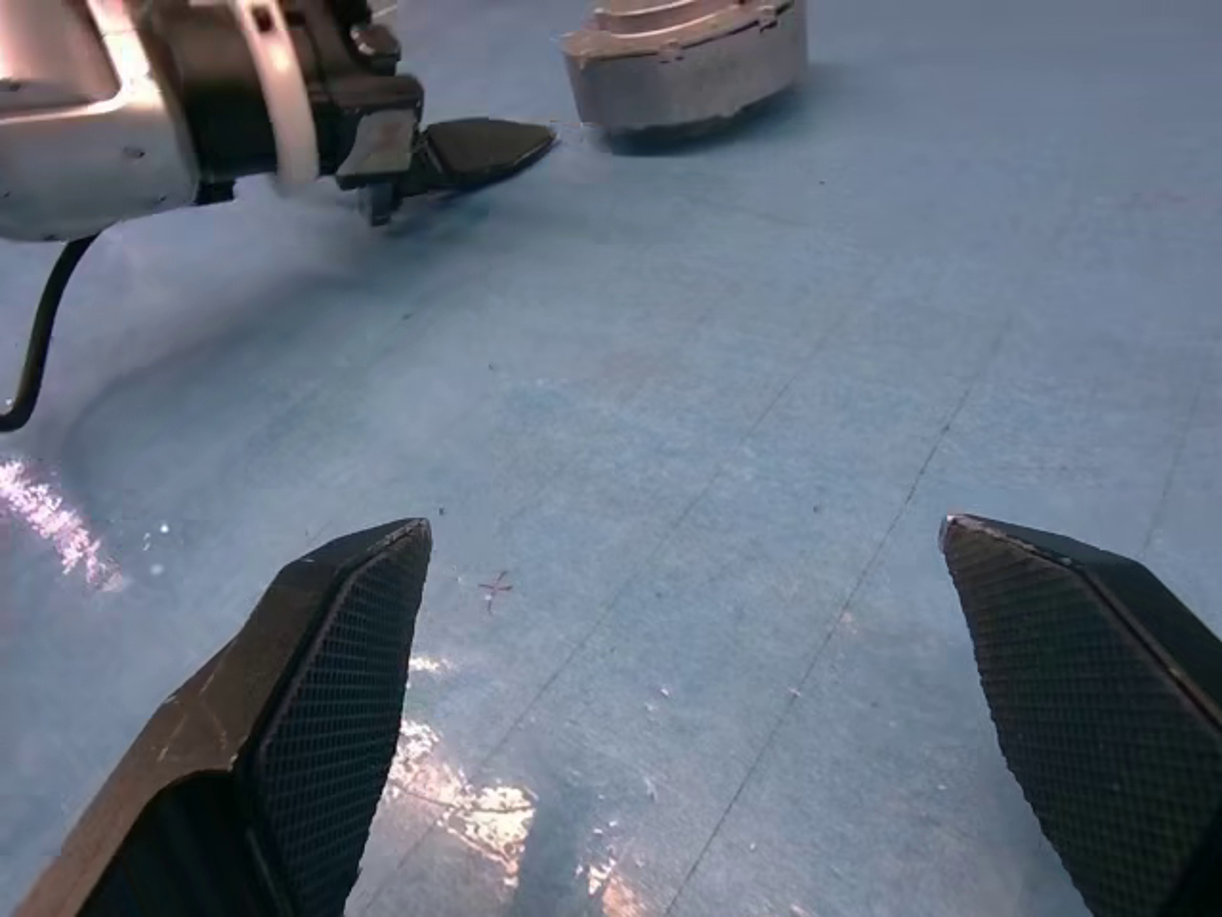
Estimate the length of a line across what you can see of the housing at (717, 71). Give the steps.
Real size ≈ 9.3 cm
Edges: (568, 71), (800, 71)
Apparent size = 800 − 568 = 232 px
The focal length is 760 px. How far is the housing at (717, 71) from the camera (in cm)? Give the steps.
Distance from the camera = focal length × real size ÷ apparent size = 760 × 9.3 ÷ 232 = 30.5 cm
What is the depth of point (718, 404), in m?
0.20
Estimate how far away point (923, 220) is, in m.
0.24
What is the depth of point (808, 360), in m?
0.20
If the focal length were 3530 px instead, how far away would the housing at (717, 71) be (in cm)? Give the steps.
Distance from the camera = focal length × real size ÷ apparent size = 3530 × 9.3 ÷ 232 = 141.5 cm
